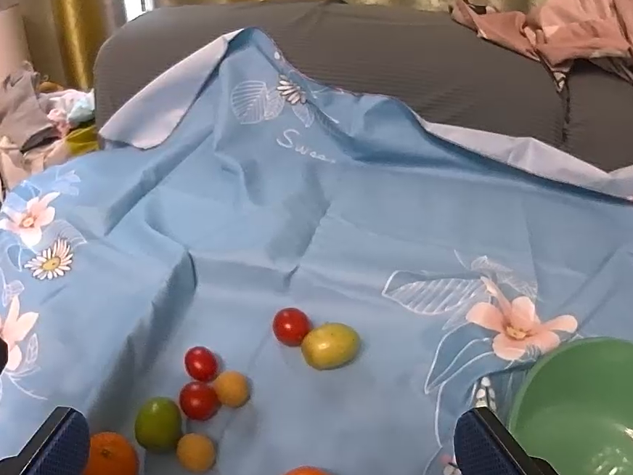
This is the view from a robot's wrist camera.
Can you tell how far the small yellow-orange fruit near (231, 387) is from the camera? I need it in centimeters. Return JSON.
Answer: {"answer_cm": 32.3}
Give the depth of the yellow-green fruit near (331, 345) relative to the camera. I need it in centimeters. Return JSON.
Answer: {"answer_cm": 33.9}
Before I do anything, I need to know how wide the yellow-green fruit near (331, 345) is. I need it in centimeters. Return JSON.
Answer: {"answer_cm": 4.6}
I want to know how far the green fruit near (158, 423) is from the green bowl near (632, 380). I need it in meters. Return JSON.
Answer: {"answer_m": 0.355}
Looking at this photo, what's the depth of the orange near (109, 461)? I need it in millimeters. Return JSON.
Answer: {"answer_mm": 262}
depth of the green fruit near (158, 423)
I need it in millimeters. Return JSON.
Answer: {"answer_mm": 293}
